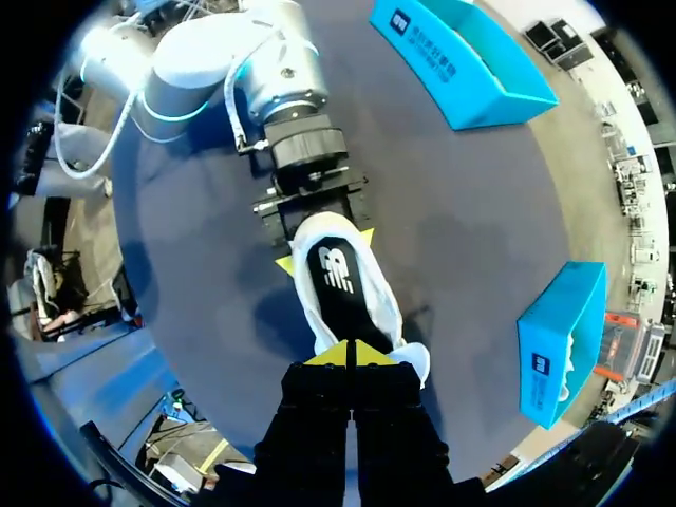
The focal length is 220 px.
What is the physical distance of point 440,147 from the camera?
32.7 centimetres

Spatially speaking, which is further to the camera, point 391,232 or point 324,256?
point 391,232

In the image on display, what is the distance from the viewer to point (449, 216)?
331mm

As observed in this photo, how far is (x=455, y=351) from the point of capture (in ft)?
1.12

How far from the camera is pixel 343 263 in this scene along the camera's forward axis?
0.26 metres

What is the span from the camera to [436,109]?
12.78 inches

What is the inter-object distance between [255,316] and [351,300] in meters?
0.14

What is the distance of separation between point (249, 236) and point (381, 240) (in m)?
0.18

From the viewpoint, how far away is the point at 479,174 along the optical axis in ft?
1.12

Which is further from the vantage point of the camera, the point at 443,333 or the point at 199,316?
the point at 443,333

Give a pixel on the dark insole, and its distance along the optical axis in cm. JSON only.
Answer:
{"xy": [339, 285], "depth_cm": 26.2}

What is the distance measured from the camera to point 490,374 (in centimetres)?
36.4

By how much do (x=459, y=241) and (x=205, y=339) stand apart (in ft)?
1.42

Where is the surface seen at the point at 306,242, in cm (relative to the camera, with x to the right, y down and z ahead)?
(-4.0, -1.5, 18.9)

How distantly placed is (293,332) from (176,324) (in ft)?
0.64

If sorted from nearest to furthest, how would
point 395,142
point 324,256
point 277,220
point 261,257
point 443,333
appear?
1. point 277,220
2. point 324,256
3. point 261,257
4. point 395,142
5. point 443,333

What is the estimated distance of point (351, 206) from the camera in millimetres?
257

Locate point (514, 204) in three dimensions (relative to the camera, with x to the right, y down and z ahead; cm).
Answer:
(33.6, -11.5, 36.2)
